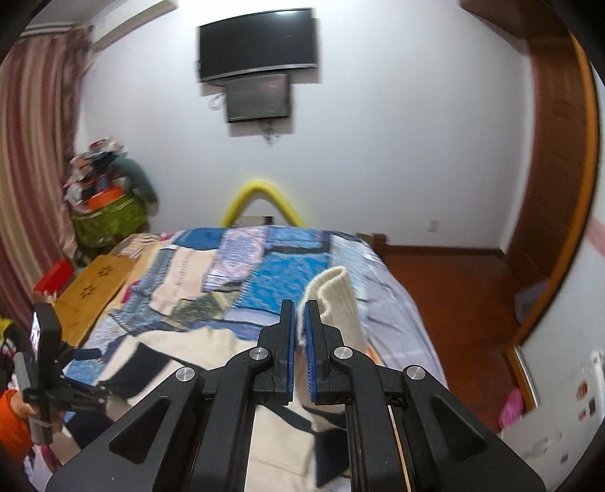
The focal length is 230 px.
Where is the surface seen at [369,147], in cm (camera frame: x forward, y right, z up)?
(131.6, 46.2, 65.1)

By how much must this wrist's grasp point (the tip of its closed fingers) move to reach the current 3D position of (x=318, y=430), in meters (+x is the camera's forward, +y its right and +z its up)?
(0.172, 0.037, -0.259)

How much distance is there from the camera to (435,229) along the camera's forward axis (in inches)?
61.52

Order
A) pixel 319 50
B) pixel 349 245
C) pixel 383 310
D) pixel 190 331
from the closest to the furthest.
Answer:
pixel 190 331
pixel 383 310
pixel 349 245
pixel 319 50

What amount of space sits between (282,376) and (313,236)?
72.4 cm

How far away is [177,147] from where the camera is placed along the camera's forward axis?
1.397 metres

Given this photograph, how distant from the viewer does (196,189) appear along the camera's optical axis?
1560 mm

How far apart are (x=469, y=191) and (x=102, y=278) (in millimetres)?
2293

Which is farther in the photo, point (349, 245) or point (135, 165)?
point (135, 165)

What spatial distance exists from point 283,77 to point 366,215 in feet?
3.455

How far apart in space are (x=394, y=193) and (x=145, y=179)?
1.811m

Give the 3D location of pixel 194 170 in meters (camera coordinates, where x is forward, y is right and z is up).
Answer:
(1.483, -0.716, 0.576)

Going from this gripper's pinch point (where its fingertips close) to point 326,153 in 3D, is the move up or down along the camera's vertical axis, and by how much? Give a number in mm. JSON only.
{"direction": "up", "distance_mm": 650}

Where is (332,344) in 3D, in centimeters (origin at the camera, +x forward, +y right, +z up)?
(9.0, 1.5, -3.8)

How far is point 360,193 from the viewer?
4.885ft

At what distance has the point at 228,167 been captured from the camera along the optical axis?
4.794ft

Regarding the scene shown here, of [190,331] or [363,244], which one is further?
[363,244]

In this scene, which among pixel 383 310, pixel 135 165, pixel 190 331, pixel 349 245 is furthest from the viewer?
pixel 135 165

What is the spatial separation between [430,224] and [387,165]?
57.8 cm

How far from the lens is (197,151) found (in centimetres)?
140.8

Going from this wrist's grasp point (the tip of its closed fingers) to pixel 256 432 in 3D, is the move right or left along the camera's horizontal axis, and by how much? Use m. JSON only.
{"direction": "left", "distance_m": 0.061}

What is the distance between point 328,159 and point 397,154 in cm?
45.9

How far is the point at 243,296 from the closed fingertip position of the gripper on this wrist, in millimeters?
480

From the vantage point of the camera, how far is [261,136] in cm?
134.1

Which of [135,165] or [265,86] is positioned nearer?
[265,86]

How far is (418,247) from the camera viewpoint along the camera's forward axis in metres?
1.646

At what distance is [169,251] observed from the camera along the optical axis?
0.790 m
